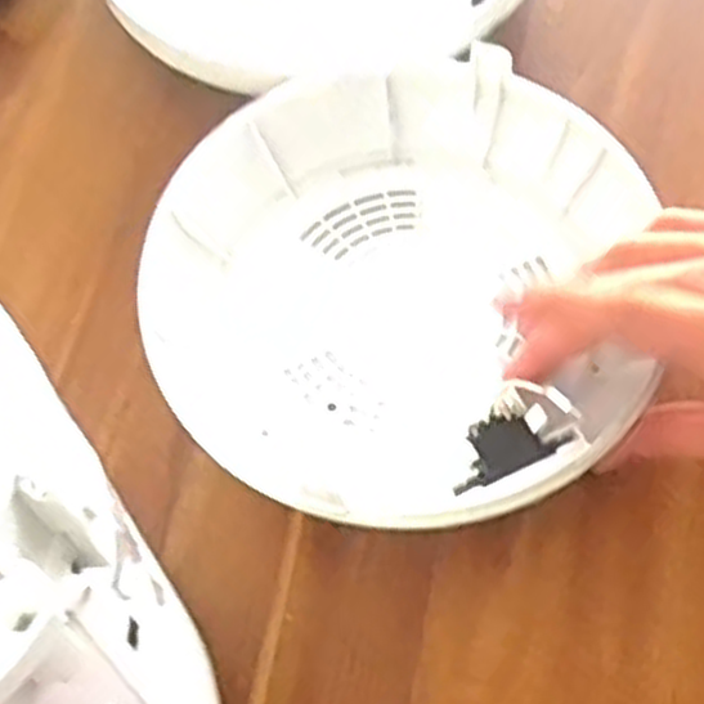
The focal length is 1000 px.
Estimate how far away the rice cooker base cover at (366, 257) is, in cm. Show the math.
Edges: (149, 366), (657, 366)
Actual size ≈ 20.4 cm
Size in the image = 657 - 149 = 508 px
Depth = focal length · actual size / size in the image = 1000 · 20.4 / 508 = 40.2 cm
